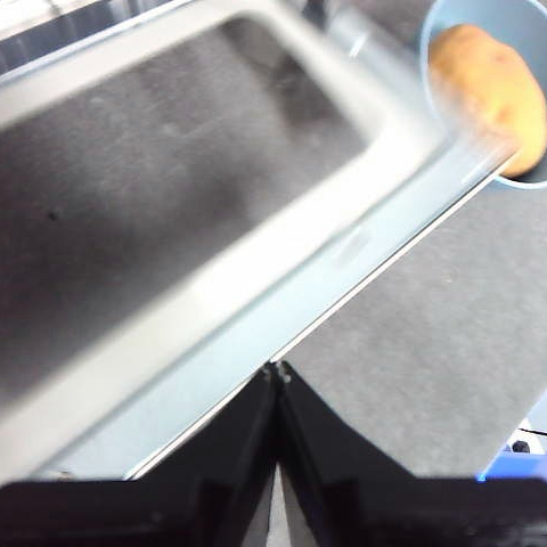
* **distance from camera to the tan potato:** 28cm
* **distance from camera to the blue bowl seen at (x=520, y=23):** 31cm
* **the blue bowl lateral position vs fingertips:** Right by 15cm
